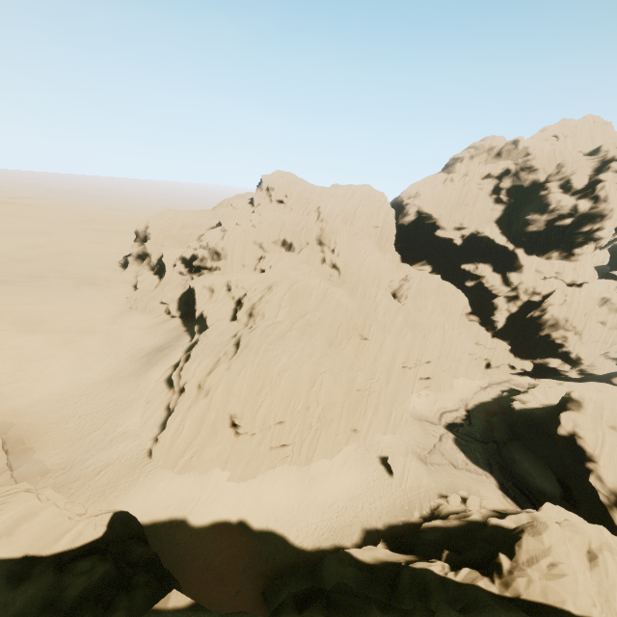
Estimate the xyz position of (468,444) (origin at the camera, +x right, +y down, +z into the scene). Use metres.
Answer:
(19.75, 16.89, 38.19)

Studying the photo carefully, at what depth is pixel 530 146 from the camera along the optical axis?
194ft

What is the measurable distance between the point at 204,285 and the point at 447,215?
47589 millimetres

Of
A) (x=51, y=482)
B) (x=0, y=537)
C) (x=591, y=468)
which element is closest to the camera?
(x=0, y=537)

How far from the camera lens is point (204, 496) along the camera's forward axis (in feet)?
85.7

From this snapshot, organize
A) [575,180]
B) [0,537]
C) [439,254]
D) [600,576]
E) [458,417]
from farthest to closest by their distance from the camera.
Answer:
1. [439,254]
2. [575,180]
3. [458,417]
4. [600,576]
5. [0,537]

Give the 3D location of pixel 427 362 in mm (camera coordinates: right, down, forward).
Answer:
(17681, 7946, 45812)

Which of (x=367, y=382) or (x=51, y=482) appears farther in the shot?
(x=367, y=382)

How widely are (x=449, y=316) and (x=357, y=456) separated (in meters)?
31.7

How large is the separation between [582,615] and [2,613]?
2414cm

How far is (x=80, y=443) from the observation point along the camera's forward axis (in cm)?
2859

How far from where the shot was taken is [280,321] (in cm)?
3547

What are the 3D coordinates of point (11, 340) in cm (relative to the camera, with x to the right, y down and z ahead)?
(-3543, 385, 3675)

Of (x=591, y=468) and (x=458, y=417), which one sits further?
(x=458, y=417)

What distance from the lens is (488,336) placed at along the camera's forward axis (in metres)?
54.9

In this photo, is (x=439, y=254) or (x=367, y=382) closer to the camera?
(x=367, y=382)

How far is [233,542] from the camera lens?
2427 cm

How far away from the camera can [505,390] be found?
5034cm

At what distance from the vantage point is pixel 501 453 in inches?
1467

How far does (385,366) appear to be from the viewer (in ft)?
132

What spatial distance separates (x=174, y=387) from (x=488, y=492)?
1380 inches

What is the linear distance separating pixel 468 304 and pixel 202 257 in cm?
4927

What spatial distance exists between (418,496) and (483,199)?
5499 cm
